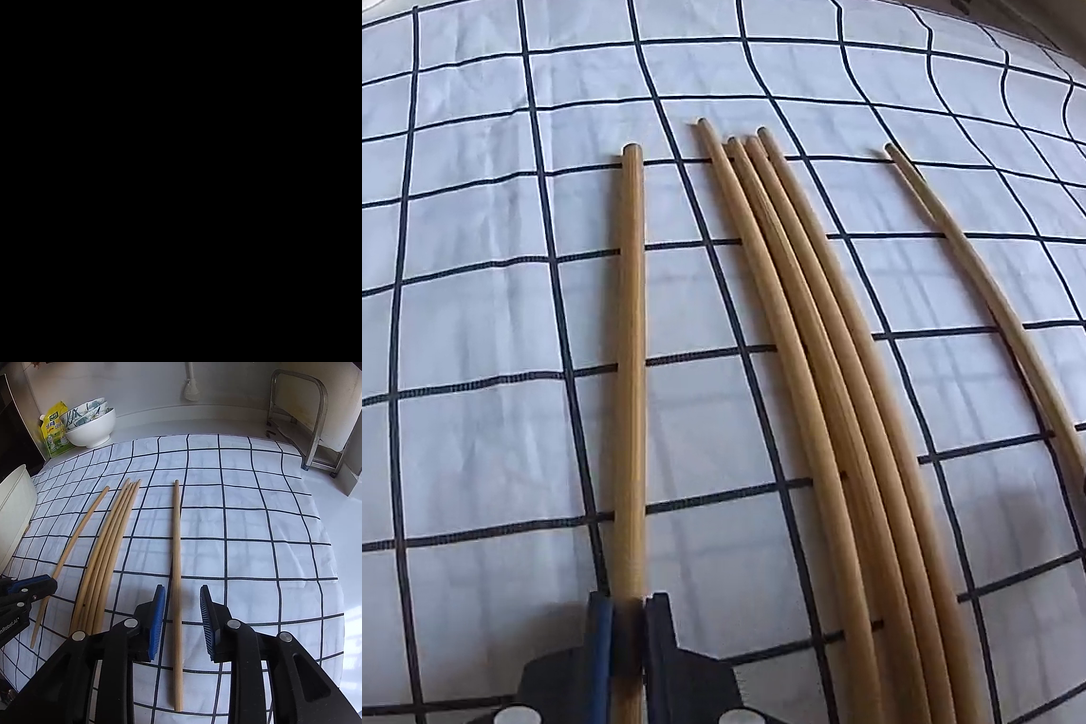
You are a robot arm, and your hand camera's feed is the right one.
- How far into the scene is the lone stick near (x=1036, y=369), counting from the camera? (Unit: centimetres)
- Around 18 cm.
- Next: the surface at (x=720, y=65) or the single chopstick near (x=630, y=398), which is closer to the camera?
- The single chopstick near (x=630, y=398).
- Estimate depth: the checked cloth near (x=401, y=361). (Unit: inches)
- Around 6 in.
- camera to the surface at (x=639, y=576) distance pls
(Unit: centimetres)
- Around 12 cm.
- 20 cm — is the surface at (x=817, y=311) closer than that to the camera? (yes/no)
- Yes.
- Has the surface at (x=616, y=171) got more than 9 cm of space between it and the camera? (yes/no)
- Yes.
